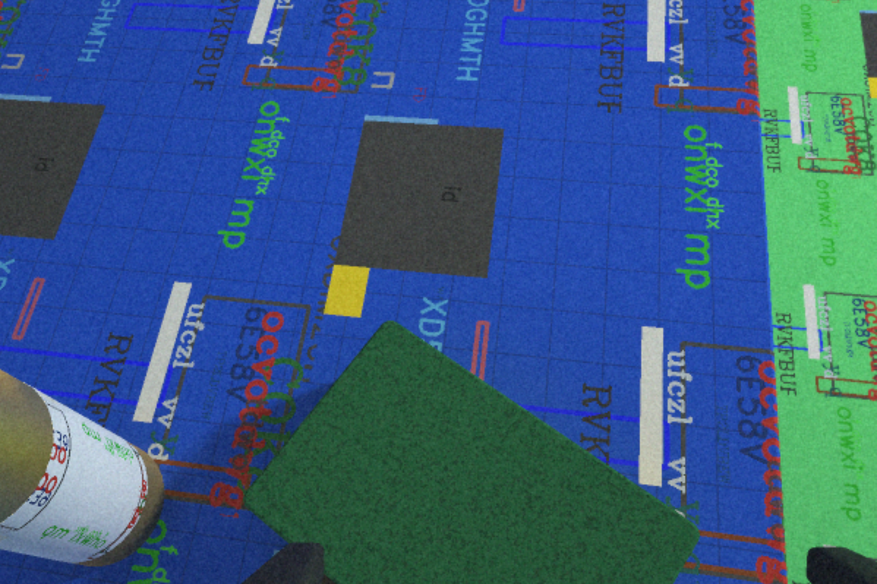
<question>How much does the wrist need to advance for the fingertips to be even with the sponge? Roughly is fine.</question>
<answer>~9 centimetres.</answer>
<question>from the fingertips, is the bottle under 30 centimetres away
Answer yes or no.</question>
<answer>Yes.</answer>
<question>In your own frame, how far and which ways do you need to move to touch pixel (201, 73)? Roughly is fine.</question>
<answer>Left: 12 centimetres, up: 12 centimetres and forward: 24 centimetres.</answer>
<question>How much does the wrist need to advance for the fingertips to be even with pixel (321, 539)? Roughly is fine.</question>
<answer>~9 centimetres.</answer>
